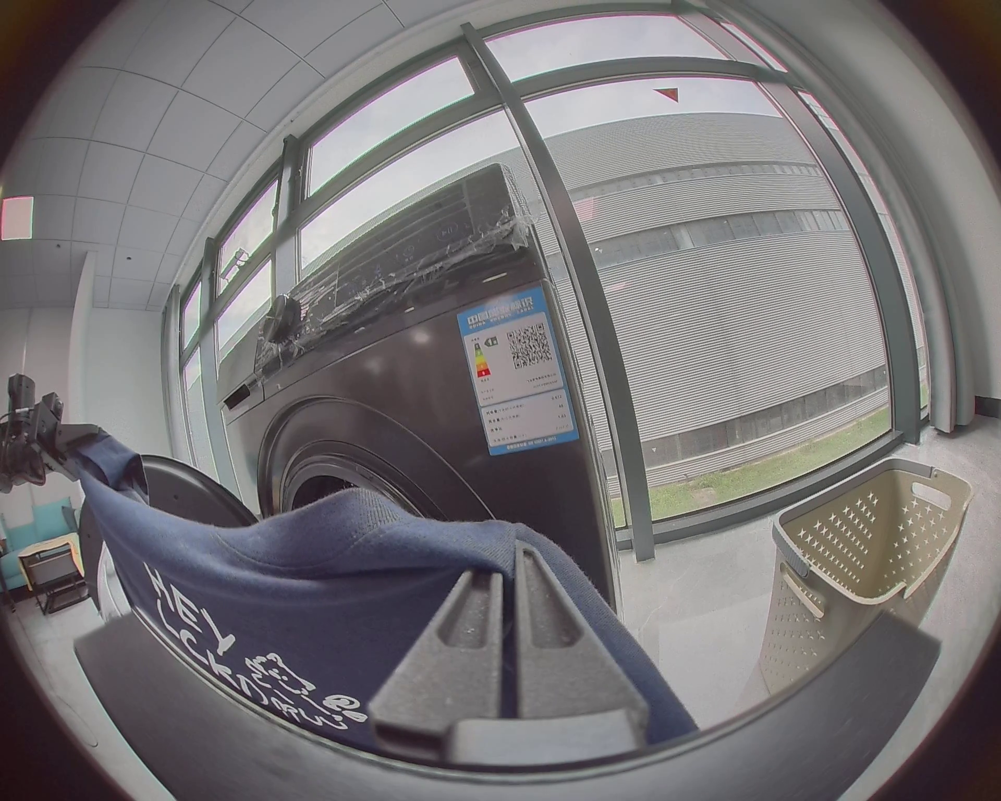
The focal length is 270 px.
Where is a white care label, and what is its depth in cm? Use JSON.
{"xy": [516, 371], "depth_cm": 19.2}
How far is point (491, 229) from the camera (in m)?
0.179
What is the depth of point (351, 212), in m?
1.147
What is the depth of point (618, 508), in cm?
84.7
